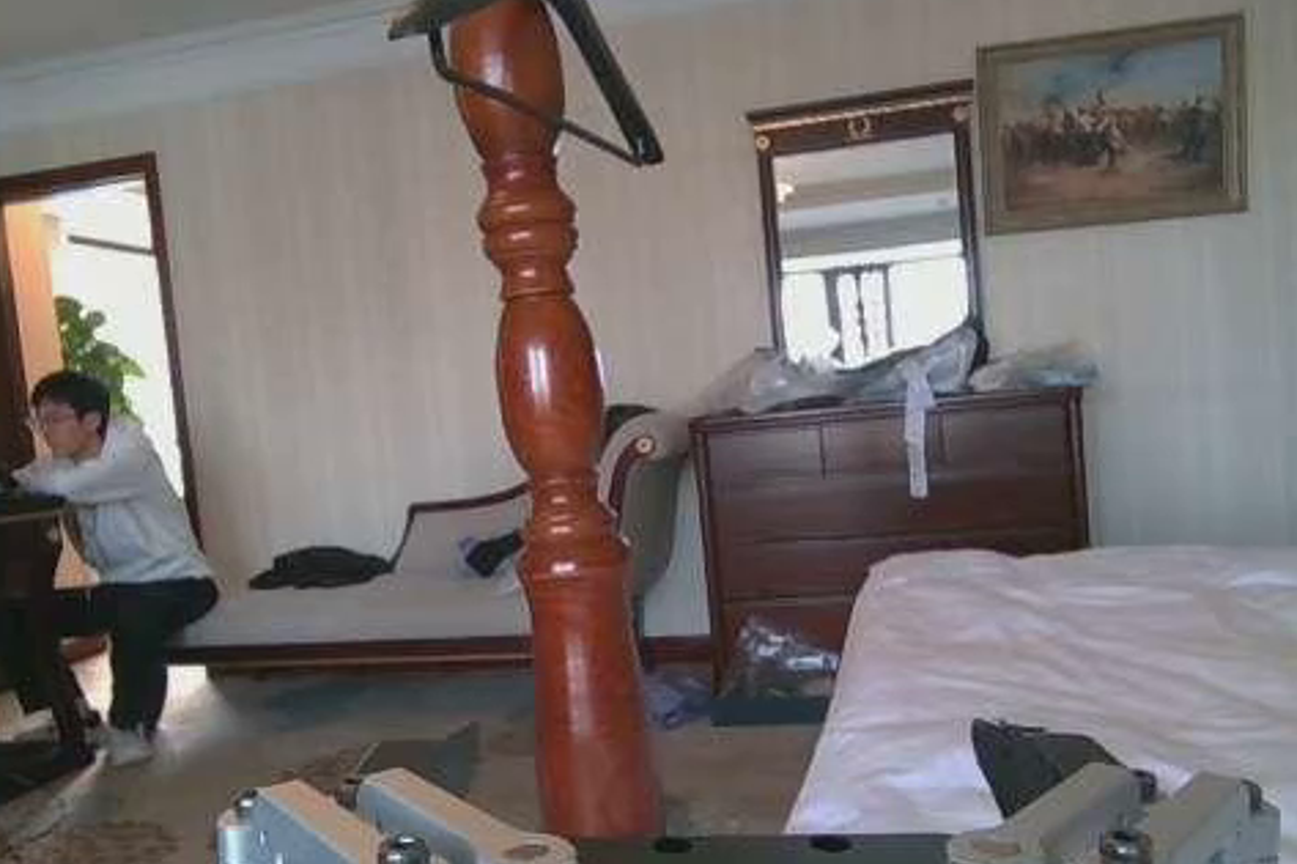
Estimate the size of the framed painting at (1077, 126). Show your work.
Actual span ≈ 80.4 cm
Edges: (983, 135), (1242, 113)
Span in pixels = √((1242 - 983)² + (135 - 113)²) = 260 px
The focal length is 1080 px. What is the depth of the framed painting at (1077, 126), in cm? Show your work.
Distance = focal length × actual span / span in pixels = 1080 × 80.4 / 260 = 334.0 cm
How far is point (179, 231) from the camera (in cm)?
430.7
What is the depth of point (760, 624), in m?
3.428
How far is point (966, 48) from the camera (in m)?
3.592
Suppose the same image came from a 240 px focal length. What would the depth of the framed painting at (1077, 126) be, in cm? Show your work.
Distance = focal length × actual span / span in pixels = 240 × 80.4 / 260 = 74.2 cm
